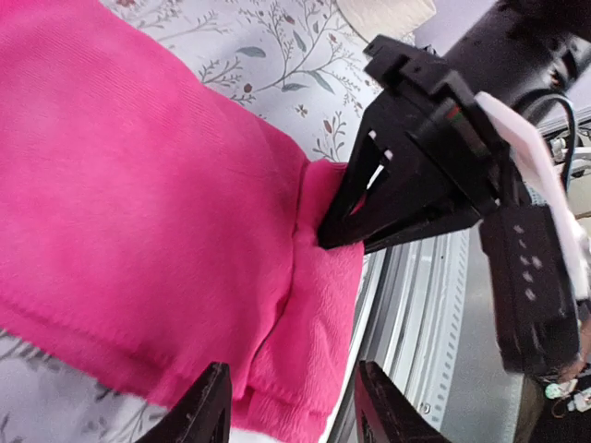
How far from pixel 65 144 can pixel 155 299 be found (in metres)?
0.071

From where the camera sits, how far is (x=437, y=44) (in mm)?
529

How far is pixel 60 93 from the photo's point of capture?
0.099 metres

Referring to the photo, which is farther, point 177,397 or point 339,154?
point 339,154

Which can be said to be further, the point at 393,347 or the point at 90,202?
the point at 393,347

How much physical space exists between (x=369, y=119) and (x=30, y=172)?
0.149 meters

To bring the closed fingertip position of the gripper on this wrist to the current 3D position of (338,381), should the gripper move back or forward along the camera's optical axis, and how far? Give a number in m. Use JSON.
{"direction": "forward", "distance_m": 0.033}

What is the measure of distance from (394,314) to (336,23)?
0.950 ft

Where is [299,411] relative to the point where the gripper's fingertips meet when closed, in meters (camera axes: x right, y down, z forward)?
(0.003, 0.028, 0.020)

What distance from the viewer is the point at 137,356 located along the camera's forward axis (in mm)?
101

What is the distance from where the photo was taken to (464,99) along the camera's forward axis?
92 mm

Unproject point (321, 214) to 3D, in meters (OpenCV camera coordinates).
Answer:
(0.015, -0.001, 0.167)

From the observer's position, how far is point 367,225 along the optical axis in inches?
5.47

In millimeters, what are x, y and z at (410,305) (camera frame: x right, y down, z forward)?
(99, 74, 246)

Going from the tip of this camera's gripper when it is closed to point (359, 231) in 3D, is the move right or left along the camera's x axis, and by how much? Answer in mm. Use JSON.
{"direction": "right", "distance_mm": 30}

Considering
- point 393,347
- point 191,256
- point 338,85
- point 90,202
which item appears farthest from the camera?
point 338,85

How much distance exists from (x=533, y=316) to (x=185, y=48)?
206mm

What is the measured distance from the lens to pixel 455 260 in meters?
0.321

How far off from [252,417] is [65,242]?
0.102 meters

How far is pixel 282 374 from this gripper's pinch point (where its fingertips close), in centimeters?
3.3

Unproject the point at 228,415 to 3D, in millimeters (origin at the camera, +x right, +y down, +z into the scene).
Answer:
(-22, 68, 92)

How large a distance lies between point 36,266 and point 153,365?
5.7 cm

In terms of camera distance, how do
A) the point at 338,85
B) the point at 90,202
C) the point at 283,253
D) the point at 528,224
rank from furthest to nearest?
the point at 338,85 → the point at 283,253 → the point at 90,202 → the point at 528,224

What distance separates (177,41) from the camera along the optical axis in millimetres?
161

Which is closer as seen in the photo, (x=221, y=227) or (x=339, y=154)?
(x=221, y=227)

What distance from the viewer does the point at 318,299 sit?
0.140 m

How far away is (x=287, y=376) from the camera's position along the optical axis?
12.1 centimetres
